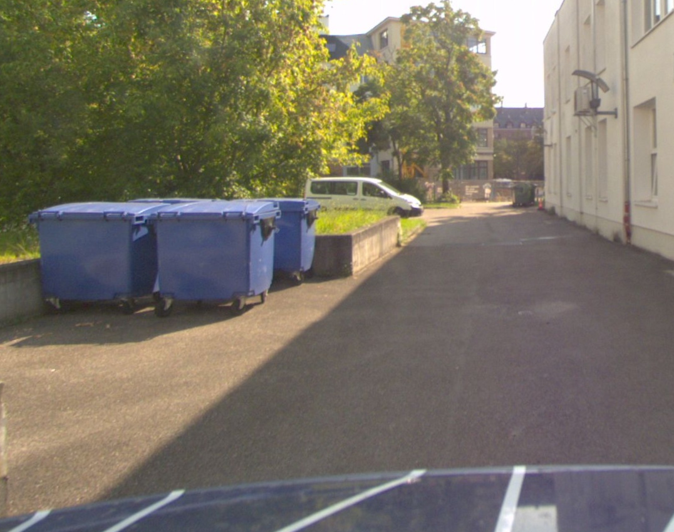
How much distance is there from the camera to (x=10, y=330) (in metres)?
7.99

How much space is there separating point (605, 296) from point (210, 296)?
17.4 feet

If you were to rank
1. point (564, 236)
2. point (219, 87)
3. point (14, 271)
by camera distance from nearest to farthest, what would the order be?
point (14, 271) → point (219, 87) → point (564, 236)

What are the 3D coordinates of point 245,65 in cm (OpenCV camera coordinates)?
(-161, -381, 1148)

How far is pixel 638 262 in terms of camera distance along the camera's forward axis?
1055 cm

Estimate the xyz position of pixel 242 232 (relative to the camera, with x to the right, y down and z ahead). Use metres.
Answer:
(-0.98, -0.42, 7.35)

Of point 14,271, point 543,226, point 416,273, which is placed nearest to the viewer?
point 14,271

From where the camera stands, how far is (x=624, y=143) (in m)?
12.1

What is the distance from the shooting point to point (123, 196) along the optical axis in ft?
38.4

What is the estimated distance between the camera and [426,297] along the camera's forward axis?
343 inches

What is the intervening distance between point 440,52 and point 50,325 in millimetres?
36380

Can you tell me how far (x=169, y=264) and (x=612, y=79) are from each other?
11021mm

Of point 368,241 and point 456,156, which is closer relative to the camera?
point 368,241

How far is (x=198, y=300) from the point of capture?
7631 mm

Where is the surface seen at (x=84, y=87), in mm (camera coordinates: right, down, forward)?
(-4299, -3320, 11972)

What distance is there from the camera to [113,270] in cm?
784

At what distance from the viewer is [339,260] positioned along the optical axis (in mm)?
9998

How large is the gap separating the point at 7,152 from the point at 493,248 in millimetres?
9886

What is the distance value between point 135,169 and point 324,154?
16.3ft

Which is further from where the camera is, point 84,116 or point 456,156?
point 456,156

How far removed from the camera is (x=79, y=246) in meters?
7.89

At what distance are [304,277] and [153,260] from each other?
95.5 inches

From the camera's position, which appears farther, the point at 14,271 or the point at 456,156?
the point at 456,156
